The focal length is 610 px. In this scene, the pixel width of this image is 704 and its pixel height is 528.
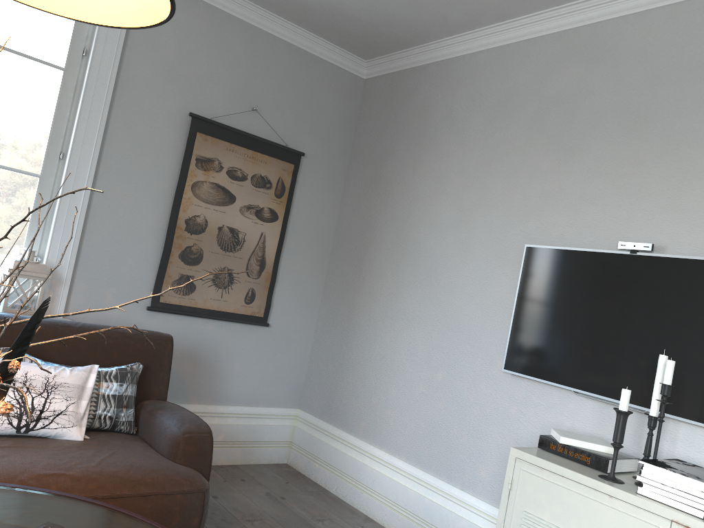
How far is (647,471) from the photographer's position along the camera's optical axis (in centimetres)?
186

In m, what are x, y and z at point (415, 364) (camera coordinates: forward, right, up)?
(3.35, 0.35, -0.57)

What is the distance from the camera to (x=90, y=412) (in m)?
2.44

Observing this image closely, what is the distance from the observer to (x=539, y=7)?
9.83 ft

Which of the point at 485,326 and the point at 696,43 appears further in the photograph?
the point at 485,326

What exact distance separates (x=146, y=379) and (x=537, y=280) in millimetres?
1851

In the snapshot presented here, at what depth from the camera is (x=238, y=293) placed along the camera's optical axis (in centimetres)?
372

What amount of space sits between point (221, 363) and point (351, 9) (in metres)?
2.20

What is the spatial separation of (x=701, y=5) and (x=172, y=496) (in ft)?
9.25

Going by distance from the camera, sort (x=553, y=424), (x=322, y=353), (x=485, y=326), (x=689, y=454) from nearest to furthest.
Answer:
(x=689, y=454) → (x=553, y=424) → (x=485, y=326) → (x=322, y=353)

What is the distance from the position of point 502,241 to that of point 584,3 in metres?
1.17

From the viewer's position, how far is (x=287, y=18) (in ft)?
12.1

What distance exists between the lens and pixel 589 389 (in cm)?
251

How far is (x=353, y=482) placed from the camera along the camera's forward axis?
3500 millimetres

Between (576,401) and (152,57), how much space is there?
276 cm

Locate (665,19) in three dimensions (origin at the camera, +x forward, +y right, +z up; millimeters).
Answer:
(2596, 1336, 1024)

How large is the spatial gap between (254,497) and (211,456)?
980 mm

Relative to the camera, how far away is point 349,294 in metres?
3.91

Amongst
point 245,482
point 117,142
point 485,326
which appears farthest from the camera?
point 245,482

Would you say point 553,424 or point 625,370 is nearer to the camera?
point 625,370

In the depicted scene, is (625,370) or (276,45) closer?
(625,370)

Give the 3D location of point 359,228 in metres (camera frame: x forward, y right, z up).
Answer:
(3.95, 0.05, 0.20)

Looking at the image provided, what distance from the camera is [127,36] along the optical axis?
323cm
